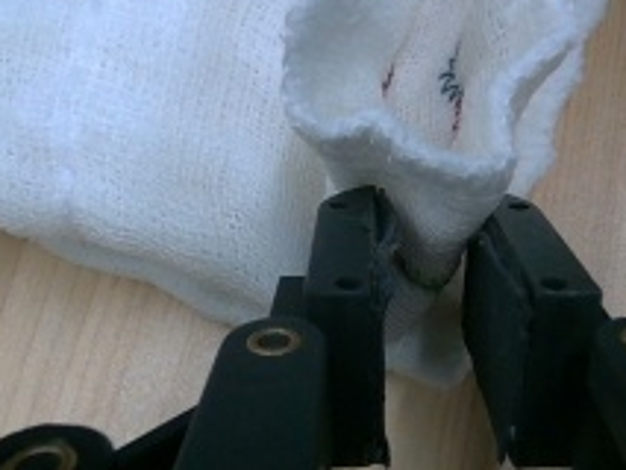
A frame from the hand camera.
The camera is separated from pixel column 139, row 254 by 124 millimeters.
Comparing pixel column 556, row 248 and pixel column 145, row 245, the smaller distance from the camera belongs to pixel column 556, row 248.
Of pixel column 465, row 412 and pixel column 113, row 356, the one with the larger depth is pixel column 113, row 356.
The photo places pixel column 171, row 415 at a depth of 120 millimeters.
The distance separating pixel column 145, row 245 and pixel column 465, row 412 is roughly 65 millimeters.
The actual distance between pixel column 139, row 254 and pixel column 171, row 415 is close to 31 millimeters.
